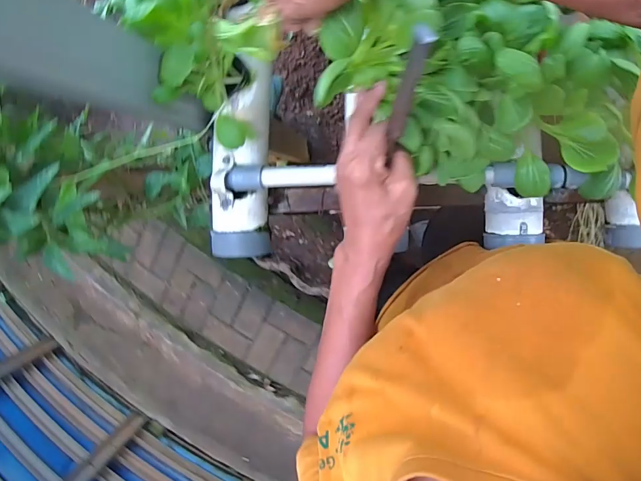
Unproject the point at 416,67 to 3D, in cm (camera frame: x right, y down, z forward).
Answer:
(6.5, -12.7, 26.9)

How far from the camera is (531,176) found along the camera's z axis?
0.38 meters

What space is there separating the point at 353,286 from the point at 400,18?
253 millimetres

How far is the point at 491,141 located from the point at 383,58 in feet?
0.47

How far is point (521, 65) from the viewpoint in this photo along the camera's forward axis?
0.29m

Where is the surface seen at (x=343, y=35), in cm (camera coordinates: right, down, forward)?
(1.2, -17.5, 31.4)

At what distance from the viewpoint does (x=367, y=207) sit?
0.34 m

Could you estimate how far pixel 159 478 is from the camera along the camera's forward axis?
1375mm

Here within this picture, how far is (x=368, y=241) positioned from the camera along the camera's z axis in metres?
0.35

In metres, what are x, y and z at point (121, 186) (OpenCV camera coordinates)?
(-0.266, -0.067, 0.483)

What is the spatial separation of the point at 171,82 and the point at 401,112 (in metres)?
0.25

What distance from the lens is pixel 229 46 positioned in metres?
0.34

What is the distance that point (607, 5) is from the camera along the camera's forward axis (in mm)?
153

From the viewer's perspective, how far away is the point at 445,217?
0.70 meters

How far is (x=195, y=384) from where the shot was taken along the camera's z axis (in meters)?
1.62

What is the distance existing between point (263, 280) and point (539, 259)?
1.41 meters

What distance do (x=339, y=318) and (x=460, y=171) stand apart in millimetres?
196
